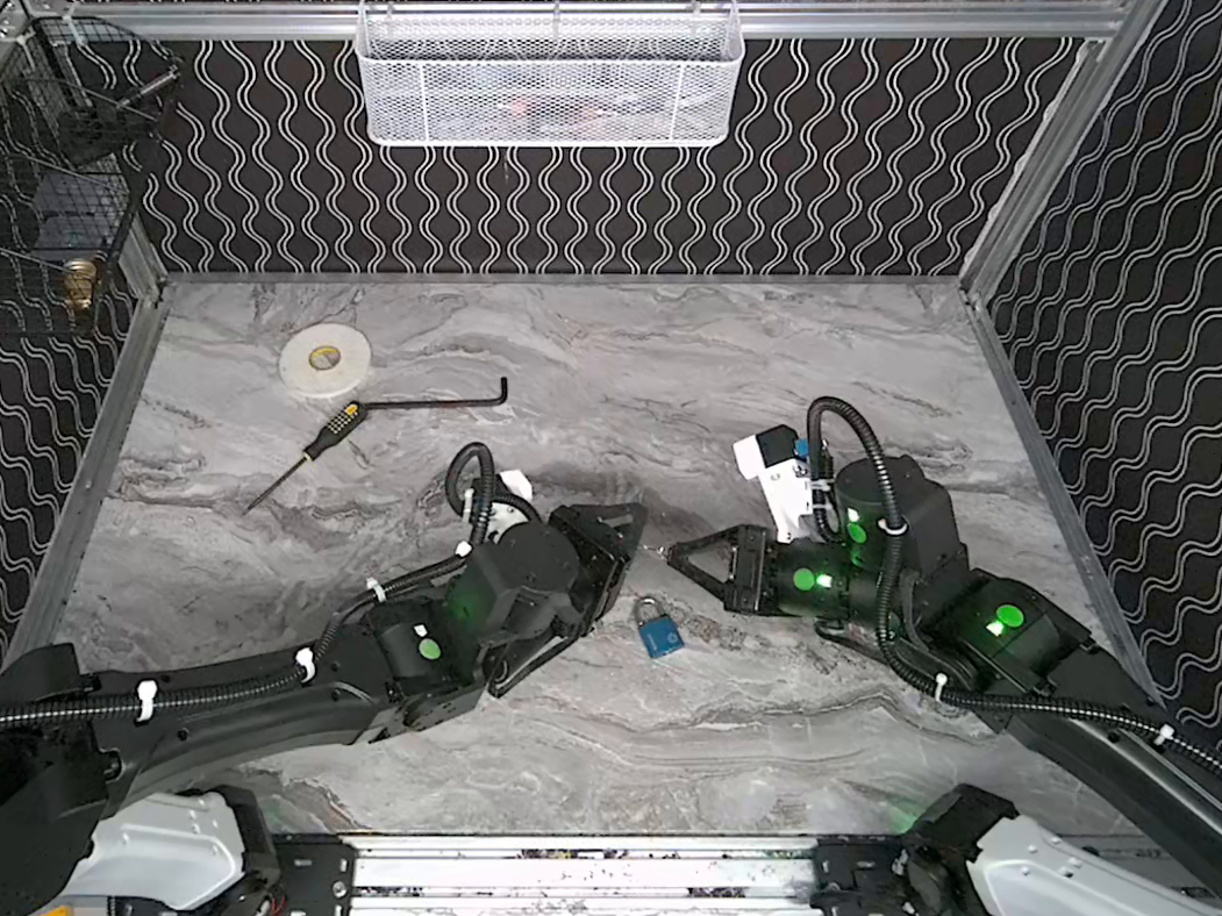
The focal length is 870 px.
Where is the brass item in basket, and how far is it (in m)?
(79, 270), 0.825 m
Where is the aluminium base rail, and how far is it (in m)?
(535, 892), 0.769 m
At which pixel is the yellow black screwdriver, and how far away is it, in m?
(351, 414), 1.052 m
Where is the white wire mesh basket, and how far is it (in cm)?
(558, 71), 61.4 cm
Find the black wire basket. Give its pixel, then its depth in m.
(20, 215), 0.951 m
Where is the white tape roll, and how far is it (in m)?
(327, 359), 1.132 m
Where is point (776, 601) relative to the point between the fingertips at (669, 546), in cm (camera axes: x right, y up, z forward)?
6.6, -2.4, -8.2
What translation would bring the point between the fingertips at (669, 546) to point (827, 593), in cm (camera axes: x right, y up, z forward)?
9.4, -1.1, -11.0
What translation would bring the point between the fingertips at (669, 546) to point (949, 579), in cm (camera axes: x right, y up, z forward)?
15.7, 1.1, -16.0
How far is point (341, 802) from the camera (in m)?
0.804
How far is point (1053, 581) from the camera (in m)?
0.944
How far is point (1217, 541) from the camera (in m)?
0.817
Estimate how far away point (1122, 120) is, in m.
0.973
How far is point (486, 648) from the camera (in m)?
0.575
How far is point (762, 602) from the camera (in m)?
0.639
